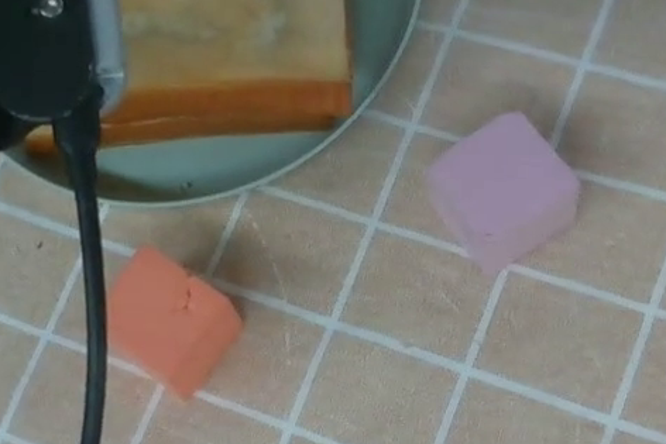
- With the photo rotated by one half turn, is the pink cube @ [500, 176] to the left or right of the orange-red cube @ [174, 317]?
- left
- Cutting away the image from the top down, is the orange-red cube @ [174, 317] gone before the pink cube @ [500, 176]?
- no
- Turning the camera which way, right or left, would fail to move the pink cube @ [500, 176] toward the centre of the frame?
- left
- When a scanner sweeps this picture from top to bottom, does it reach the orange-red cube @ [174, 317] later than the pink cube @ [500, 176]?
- yes
